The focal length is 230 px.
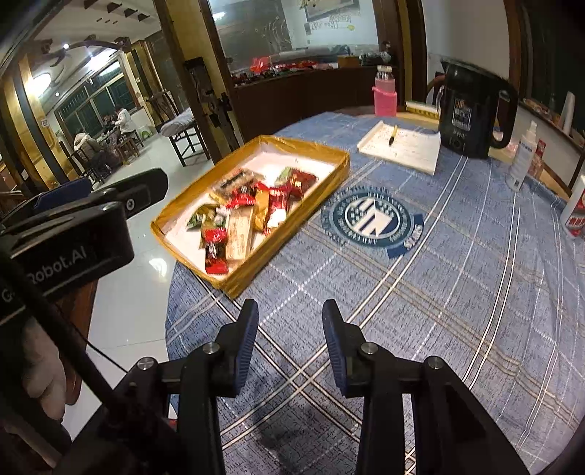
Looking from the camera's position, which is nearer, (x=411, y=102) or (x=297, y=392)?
(x=297, y=392)

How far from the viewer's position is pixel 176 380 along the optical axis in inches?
2.55

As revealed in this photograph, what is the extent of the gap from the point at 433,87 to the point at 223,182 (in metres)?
1.90

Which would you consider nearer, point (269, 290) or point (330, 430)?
point (330, 430)

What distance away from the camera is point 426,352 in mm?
188

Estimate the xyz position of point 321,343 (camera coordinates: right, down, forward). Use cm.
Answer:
(3.3, 10.1, 22.0)

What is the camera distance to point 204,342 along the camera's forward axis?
0.24 meters

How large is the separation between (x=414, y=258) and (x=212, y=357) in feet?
0.88

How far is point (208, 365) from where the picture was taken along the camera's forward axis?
0.230 feet

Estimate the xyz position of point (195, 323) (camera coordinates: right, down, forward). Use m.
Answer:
(-0.121, 0.097, 0.256)

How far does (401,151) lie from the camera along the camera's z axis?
41.4cm

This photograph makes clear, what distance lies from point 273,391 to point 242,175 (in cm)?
36.1

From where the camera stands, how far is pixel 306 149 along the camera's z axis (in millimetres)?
422

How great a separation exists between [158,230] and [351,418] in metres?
0.40

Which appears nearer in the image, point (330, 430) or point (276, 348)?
point (330, 430)

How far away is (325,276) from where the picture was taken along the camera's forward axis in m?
0.27

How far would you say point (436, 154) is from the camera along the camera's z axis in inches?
14.86

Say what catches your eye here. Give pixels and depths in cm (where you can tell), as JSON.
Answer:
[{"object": "black kettle", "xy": [472, 113]}, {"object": "pink bottle", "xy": [384, 91], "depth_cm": 54.7}, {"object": "shallow gold-edged tray", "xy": [329, 175], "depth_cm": 32.9}, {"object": "blue plaid cloth", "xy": [439, 292], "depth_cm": 22.5}, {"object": "round emblem", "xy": [373, 219], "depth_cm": 31.3}, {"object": "pen", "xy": [392, 140], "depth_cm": 44.2}]
